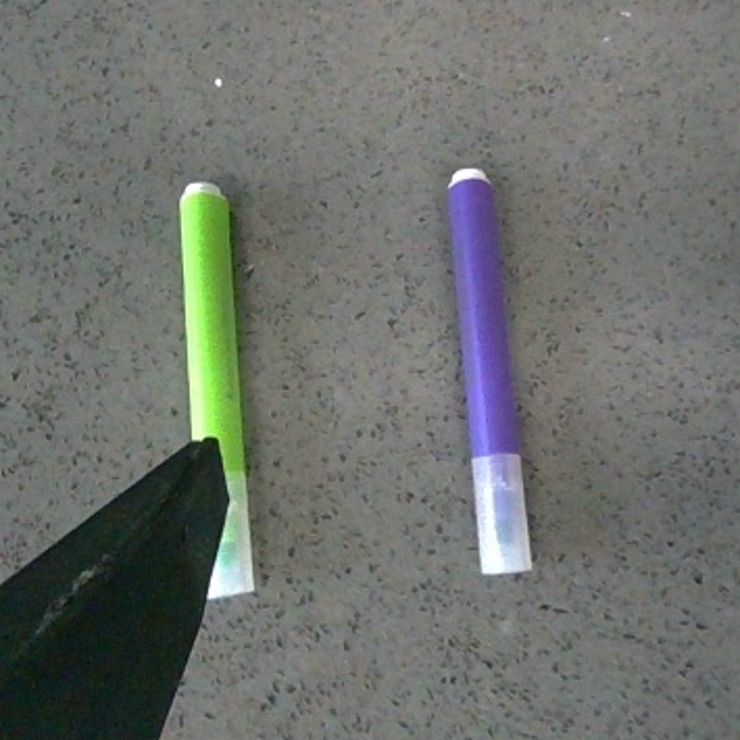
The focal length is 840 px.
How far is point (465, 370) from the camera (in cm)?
27.0
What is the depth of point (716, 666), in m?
0.25
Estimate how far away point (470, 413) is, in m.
0.27
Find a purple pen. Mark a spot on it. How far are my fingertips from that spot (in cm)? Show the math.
Where the fingertips would meet: at (550, 477), depth ~ 10.2 cm
Purple pen: at (492, 426), depth ~ 26.0 cm
Ahead = object depth - fingertip depth = 26.0 - 10.2 = 15.8 cm
Right of the fingertips ~ -0.4 cm
Down from the fingertips ~ 1.7 cm
Straight-line distance = sqrt(ahead**2 + right**2 + down**2) = sqrt(15.8**2 + (-0.4)**2 + 1.7**2) = 15.9 cm
